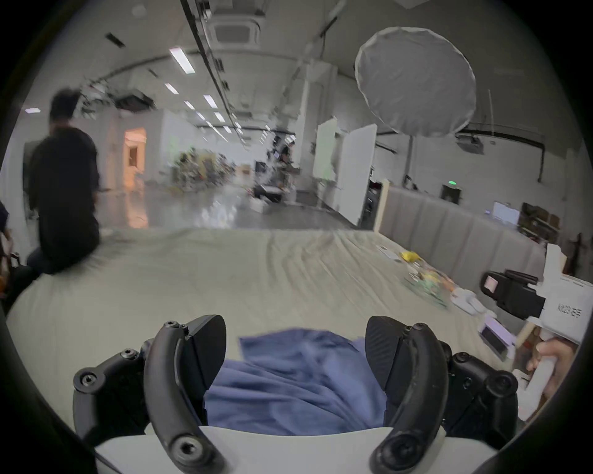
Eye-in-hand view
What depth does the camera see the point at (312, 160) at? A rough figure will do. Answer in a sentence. Judging by eye, the point at (312, 160) is 5.5 metres from the camera.
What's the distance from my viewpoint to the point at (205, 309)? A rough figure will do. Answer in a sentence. The camera is separated from the point at (205, 309) by 0.4 metres.
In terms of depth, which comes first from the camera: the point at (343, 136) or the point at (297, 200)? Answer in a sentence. Weighing the point at (343, 136) against the point at (297, 200) for camera distance, the nearer is the point at (343, 136).
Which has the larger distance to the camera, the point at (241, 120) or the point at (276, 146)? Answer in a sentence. For the point at (241, 120) versus the point at (276, 146), the deeper object is the point at (241, 120).
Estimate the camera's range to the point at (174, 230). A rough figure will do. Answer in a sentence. Along the camera's viewing axis, the point at (174, 230) is 0.8 metres out.
